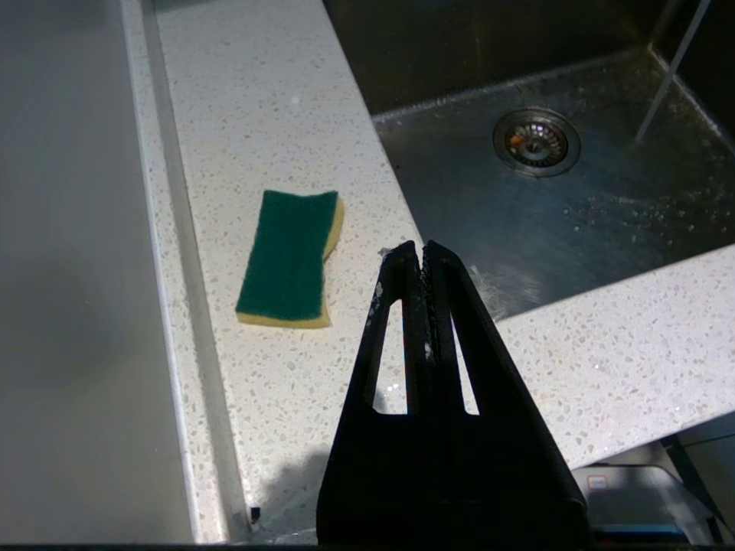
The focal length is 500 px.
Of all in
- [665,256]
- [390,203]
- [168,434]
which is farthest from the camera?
[665,256]

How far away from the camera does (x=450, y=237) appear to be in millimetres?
611

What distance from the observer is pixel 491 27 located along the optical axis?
632 millimetres

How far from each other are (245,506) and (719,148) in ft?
2.32

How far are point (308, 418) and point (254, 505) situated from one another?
0.06 metres

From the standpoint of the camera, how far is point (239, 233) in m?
0.39

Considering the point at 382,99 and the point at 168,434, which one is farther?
the point at 382,99

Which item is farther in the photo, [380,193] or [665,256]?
[665,256]

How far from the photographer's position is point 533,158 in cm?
65.6

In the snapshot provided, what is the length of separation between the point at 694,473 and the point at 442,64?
0.83 metres

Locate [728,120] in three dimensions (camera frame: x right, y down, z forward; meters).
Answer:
(0.472, -0.203, 0.633)

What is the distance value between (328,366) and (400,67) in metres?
0.46

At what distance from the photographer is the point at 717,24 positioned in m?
0.62

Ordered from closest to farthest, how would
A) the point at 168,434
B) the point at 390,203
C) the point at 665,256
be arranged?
the point at 168,434, the point at 390,203, the point at 665,256

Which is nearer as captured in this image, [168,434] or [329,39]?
[168,434]

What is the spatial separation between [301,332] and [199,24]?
14.70 inches

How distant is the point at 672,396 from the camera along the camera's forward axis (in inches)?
11.67

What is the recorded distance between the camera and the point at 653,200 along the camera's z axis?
612 millimetres

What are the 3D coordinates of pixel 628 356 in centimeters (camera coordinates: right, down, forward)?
(16.6, 5.2, 31.0)

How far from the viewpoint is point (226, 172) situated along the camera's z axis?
0.42 m

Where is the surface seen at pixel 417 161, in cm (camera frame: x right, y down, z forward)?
(6.7, -15.3, 66.7)

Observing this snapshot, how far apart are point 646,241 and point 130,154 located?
55.9cm

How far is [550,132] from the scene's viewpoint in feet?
2.21
